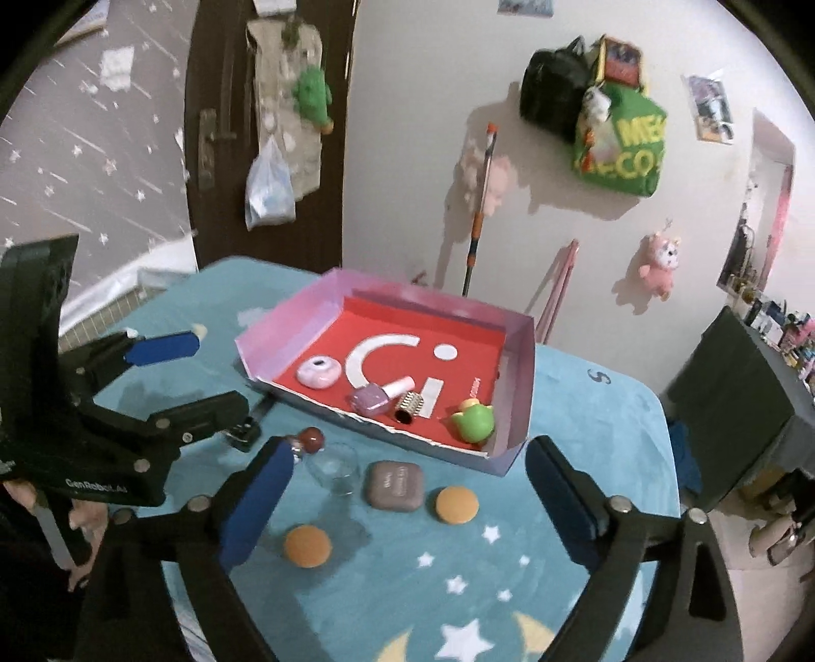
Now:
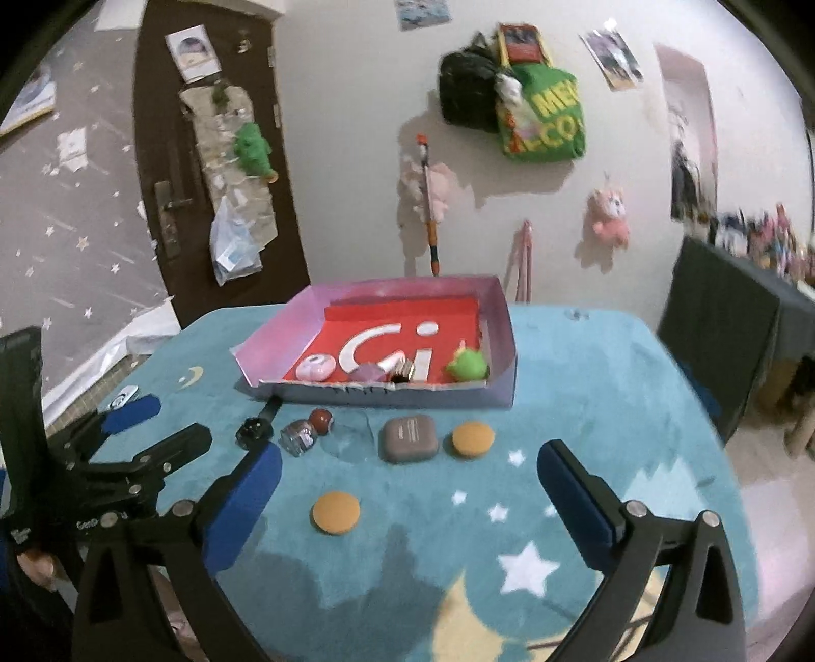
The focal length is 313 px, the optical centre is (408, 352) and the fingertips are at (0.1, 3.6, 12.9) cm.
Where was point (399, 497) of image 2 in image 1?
[369, 545]
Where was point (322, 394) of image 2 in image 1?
[319, 409]
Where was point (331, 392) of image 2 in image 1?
[328, 412]
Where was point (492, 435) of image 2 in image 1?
[476, 507]
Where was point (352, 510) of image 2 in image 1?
[321, 547]
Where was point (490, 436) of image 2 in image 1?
[474, 508]
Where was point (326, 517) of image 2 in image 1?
[296, 547]
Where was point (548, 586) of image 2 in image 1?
[477, 661]
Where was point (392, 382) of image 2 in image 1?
[393, 419]
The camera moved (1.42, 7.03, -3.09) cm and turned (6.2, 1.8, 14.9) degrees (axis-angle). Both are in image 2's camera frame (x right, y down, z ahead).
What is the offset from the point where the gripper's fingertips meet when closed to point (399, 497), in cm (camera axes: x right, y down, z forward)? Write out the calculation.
Match in image 1: (369, 545)
Lens distortion: too large to triangulate
Estimated depth ~ 23.8 cm
Right of the camera ~ -0.7 cm
Down from the camera ~ 11.9 cm
Offset = (right, down, depth) - fingertips = (-0.7, 11.9, 23.8) - (0.1, 3.6, 12.9) = (-0.8, 8.3, 10.9) cm
If I closed now, would that point be between the fingertips? no
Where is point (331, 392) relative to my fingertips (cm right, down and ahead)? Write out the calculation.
Match in image 1: (328, 412)
Lens distortion: small
Corrected for the turn = (328, 412) rotated by (-6.2, -1.8, -14.9) degrees = (338, 469)
Disparity in y = 469 - 392 = 77 px
Pixels from centre = 469 - 352 = 117 px
Depth = (focal length * move down - pixels from centre * move ahead) / disparity = (313 * 7.03 - 117 * (-3.09)) / 77 = (2200.39 - (-361.53)) / 77 = 2561.92 / 77 = 33.3 cm
Right of the camera ~ -8.4 cm
Down from the camera ~ 4.3 cm
Offset = (right, down, depth) - fingertips = (-8.4, 4.3, 33.3) - (0.1, 3.6, 12.9) = (-8.5, 0.7, 20.4) cm
If I closed now, would that point be between the fingertips? no
